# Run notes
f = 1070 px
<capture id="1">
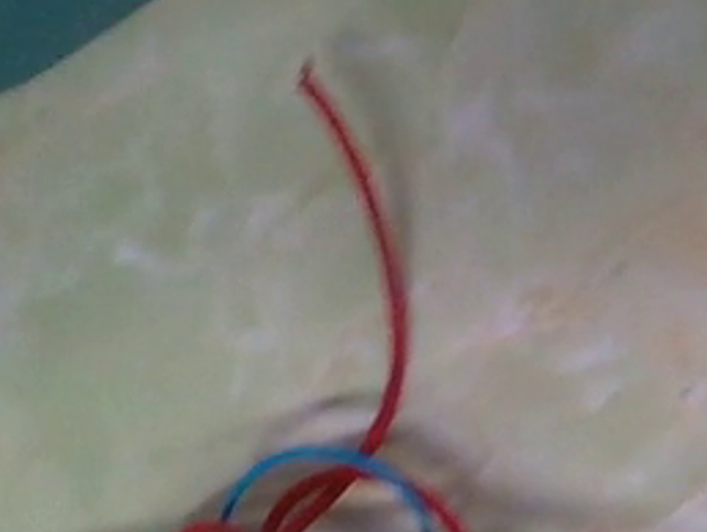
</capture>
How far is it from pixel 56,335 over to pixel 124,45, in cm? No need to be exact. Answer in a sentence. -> Measured point to point, pixel 56,335 and pixel 124,45 are 7 centimeters apart.
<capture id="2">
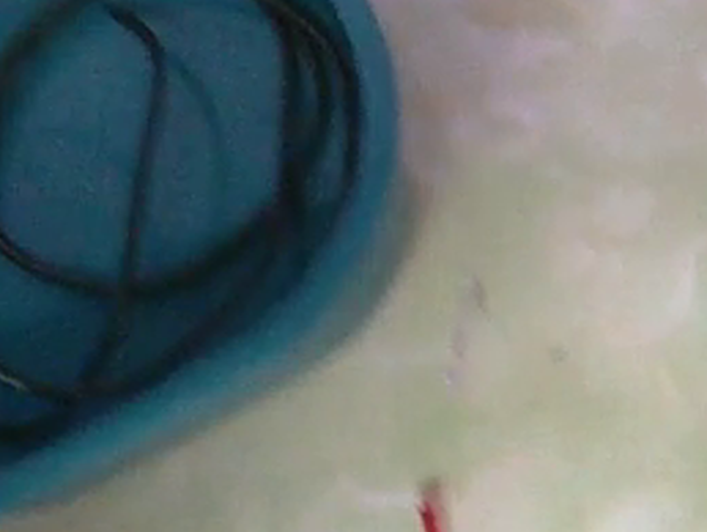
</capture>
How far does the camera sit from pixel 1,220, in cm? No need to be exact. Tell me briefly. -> Pixel 1,220 sits 28 centimeters from the camera.
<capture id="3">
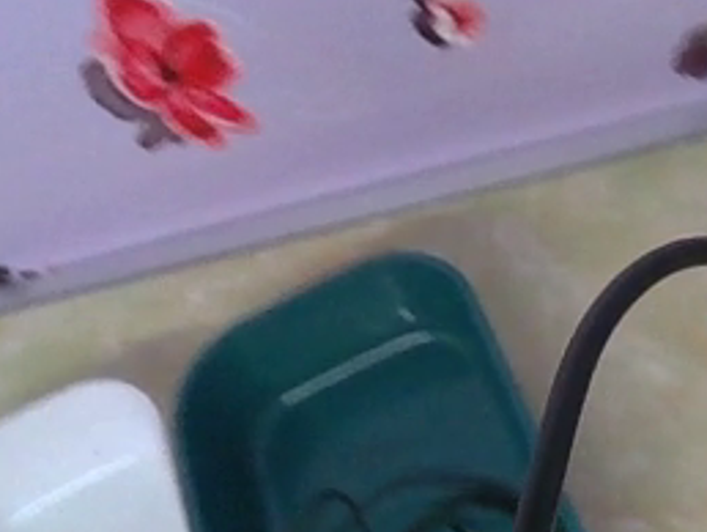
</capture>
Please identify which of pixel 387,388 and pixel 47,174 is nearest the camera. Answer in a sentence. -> Between pixel 47,174 and pixel 387,388, the nearer to the camera turns out to be pixel 387,388.
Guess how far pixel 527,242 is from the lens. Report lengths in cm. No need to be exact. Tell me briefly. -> Pixel 527,242 lies at roughly 59 centimeters from the camera.
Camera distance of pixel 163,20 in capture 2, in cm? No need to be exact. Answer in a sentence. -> Pixel 163,20 in capture 2 lies at roughly 28 centimeters from the camera.
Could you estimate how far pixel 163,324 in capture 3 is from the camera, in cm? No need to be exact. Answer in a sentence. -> The distance from the camera to pixel 163,324 in capture 3 comes out to 67 centimeters.
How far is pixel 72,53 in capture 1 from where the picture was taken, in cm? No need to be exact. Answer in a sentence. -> The z-distance from the camera to pixel 72,53 in capture 1 is 25 centimeters.
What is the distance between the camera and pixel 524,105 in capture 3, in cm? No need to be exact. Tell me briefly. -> The depth of pixel 524,105 in capture 3 is 63 centimeters.
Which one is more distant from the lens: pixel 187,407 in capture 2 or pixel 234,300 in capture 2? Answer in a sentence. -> Of pixel 187,407 in capture 2 and pixel 234,300 in capture 2, the one farther from the camera is pixel 234,300 in capture 2.
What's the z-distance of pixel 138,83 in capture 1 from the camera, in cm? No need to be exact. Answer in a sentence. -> In camera coordinates, pixel 138,83 in capture 1 has a depth of 25 centimeters.
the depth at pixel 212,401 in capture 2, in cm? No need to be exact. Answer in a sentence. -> Pixel 212,401 in capture 2 lies at roughly 19 centimeters from the camera.
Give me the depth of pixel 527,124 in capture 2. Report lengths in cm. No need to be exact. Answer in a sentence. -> Pixel 527,124 in capture 2 lies at roughly 25 centimeters from the camera.
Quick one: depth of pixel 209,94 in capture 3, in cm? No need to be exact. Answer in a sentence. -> The distance between the lens and pixel 209,94 in capture 3 is 62 centimeters.
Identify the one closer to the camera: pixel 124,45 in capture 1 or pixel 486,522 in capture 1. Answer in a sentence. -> Looking at pixel 124,45 in capture 1 and pixel 486,522 in capture 1, what sits nearer the lens is pixel 486,522 in capture 1.
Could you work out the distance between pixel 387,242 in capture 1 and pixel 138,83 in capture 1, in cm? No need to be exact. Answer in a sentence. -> The segment joining pixel 387,242 in capture 1 and pixel 138,83 in capture 1 has a length of 7 centimeters.
